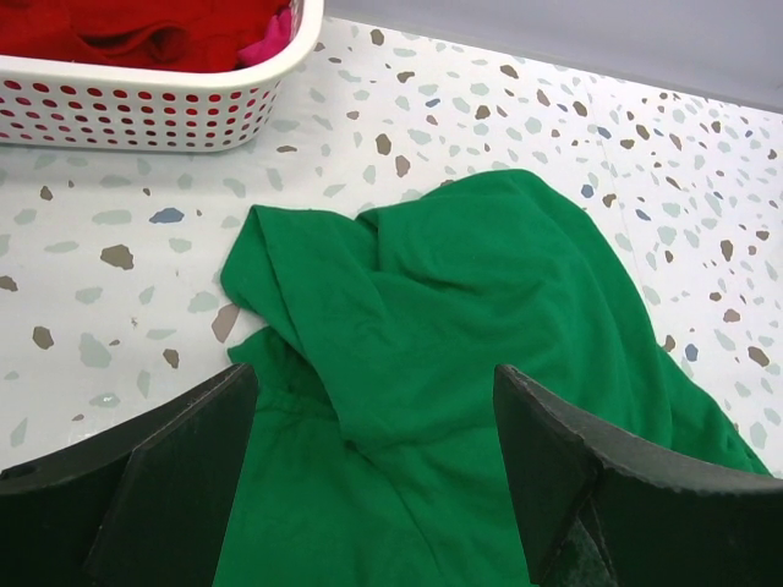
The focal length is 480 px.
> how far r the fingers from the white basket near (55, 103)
232 millimeters
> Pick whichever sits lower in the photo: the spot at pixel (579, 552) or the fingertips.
the spot at pixel (579, 552)
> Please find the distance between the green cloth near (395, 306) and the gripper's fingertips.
157 millimeters
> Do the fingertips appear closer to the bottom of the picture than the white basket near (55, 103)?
yes
